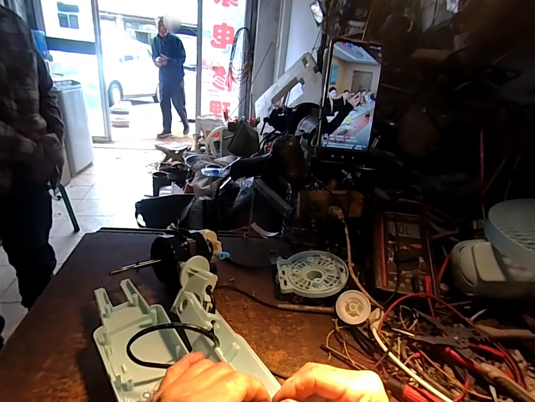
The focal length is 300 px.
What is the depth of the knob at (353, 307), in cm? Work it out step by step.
Edges: (335, 307), (371, 307)
Actual span across the view ~ 5.8 cm
Apparent span = 371 - 335 = 36 px
Distance from the camera = focal length * actual span / apparent span = 300 * 5.8 / 36 = 48.3 cm
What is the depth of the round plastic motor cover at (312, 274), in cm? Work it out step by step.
Edges: (277, 274), (348, 274)
Actual span across the view ~ 13.1 cm
Apparent span = 348 - 277 = 71 px
Distance from the camera = focal length * actual span / apparent span = 300 * 13.1 / 71 = 55.4 cm
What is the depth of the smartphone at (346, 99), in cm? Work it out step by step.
Edges: (356, 40), (343, 159)
Actual span across the view ~ 16.5 cm
Apparent span = sqrt((356 - 343)**2 + (159 - 40)**2) = 120 px
Distance from the camera = focal length * actual span / apparent span = 300 * 16.5 / 120 = 41.2 cm
